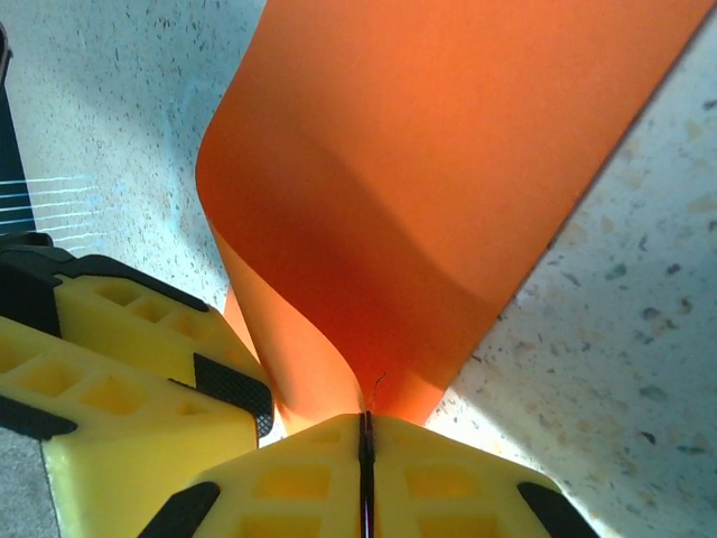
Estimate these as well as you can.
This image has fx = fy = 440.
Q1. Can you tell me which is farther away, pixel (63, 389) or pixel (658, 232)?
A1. pixel (63, 389)

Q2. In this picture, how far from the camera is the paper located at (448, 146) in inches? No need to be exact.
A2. 3 inches

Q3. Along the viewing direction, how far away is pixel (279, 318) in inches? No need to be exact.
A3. 4 inches

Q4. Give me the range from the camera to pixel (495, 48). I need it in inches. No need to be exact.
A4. 3 inches

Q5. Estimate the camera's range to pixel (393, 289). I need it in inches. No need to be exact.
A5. 4 inches

